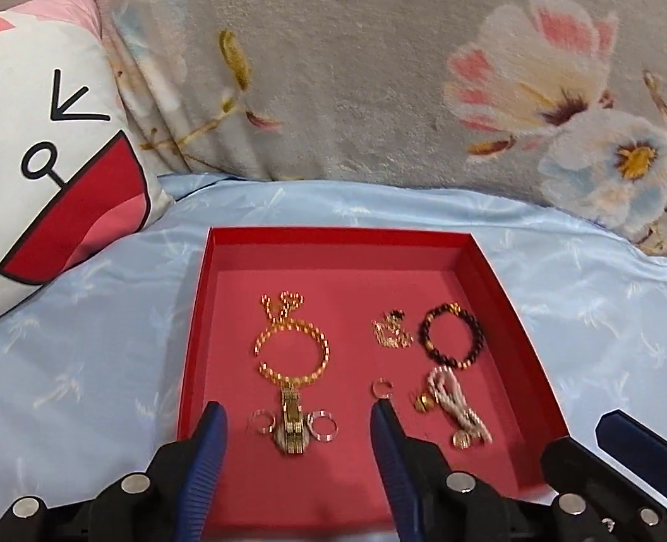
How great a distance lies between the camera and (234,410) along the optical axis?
0.246 meters

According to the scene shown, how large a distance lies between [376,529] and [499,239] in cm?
32.1

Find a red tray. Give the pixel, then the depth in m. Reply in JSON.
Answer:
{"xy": [340, 234], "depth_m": 0.342}

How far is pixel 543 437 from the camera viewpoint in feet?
0.749

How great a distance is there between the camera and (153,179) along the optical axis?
40.0 centimetres

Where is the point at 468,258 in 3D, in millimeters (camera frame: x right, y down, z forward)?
(130, -14, 356)

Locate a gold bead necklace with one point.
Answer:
[292, 349]

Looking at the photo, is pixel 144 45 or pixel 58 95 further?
pixel 144 45

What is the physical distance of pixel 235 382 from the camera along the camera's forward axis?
263 mm

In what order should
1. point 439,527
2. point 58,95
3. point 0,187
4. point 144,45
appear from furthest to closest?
point 144,45 → point 58,95 → point 0,187 → point 439,527

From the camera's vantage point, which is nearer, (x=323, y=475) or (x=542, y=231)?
(x=323, y=475)

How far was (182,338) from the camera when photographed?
11.32 inches

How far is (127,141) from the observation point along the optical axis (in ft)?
1.164

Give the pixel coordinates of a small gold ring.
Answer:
(381, 388)

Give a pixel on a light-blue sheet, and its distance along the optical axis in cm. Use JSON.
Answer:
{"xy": [43, 402], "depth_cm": 22.0}

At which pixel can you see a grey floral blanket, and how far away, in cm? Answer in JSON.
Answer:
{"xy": [422, 55], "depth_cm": 33.6}

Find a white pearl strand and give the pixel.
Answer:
(455, 409)

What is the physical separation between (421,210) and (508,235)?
0.104 metres

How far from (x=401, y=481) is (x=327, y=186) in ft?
1.261

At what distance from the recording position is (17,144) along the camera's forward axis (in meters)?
0.243

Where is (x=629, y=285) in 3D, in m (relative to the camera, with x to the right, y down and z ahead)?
(0.364, 0.007, 0.374)

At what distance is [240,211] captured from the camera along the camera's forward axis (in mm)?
398

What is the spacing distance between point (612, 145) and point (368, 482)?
0.442m
